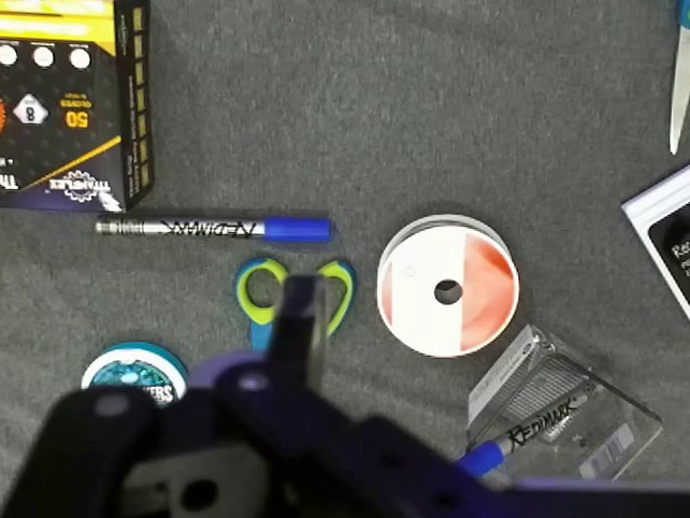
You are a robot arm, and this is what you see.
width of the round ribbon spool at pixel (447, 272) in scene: 10.1 centimetres
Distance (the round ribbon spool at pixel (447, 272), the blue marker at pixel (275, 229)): 12.5 centimetres
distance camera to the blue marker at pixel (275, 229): 55.2 centimetres
